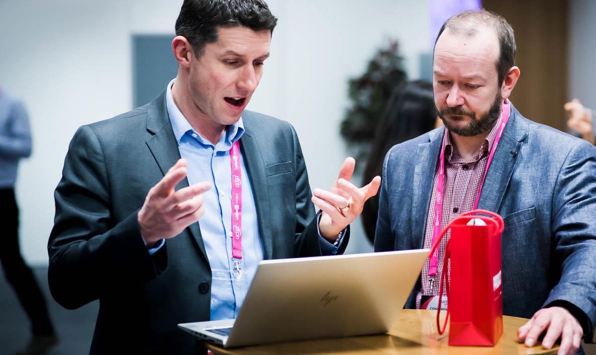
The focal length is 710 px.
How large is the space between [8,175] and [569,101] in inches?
215

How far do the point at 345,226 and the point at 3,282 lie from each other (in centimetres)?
328

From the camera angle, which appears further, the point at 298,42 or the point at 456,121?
the point at 298,42

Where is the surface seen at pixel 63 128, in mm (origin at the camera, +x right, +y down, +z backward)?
(-1582, -333, -4766)

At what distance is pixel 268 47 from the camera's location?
2236mm

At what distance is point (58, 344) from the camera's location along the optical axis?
4.95 m

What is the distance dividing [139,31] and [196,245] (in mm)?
3298

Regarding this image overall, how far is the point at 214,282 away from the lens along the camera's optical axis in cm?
211

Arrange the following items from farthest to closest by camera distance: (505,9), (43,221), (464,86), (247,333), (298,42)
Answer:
(505,9) → (298,42) → (43,221) → (464,86) → (247,333)

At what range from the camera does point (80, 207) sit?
2.05 m

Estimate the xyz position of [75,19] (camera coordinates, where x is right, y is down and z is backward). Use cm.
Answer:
(-152, -109, -484)

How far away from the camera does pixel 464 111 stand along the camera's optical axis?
2.25 meters

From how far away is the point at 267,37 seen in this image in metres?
2.22

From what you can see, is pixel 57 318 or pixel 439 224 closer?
pixel 439 224

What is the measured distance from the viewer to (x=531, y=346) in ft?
5.62

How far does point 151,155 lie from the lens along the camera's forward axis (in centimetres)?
216

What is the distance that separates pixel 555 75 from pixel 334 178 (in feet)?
9.14

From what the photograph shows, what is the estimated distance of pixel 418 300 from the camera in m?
2.36

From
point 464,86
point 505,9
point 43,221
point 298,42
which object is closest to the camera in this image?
point 464,86

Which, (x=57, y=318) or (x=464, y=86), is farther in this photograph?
(x=57, y=318)

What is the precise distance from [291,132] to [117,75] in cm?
275

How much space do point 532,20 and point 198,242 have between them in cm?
599

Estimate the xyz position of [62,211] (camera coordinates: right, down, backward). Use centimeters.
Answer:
(-68, 10, -204)
